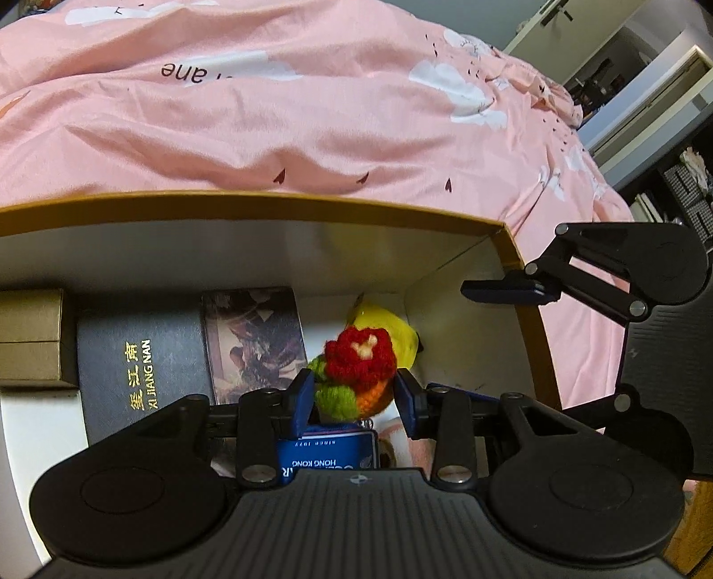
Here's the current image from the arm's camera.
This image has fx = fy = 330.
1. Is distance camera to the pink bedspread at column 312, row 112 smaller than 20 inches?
Yes.
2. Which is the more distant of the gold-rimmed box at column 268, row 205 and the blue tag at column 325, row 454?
The blue tag.
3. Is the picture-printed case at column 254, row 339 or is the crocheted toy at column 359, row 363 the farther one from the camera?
The picture-printed case.
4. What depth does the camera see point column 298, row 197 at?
Roughly 4.5 inches.
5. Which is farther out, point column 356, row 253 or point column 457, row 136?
Point column 457, row 136.
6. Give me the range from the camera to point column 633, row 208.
Roughly 57.5 inches.
